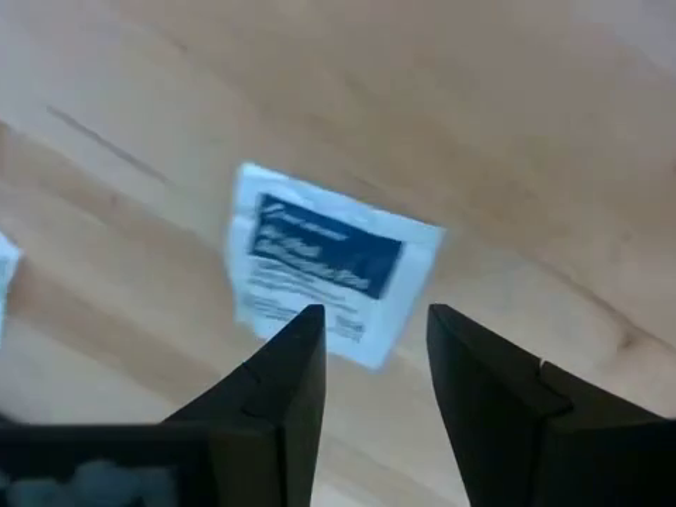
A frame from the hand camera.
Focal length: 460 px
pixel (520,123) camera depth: 9.6 cm
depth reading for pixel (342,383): 14.7 cm
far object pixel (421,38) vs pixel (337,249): Pixel (337,249)
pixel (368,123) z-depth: 10.3 cm
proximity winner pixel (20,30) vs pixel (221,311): Pixel (20,30)
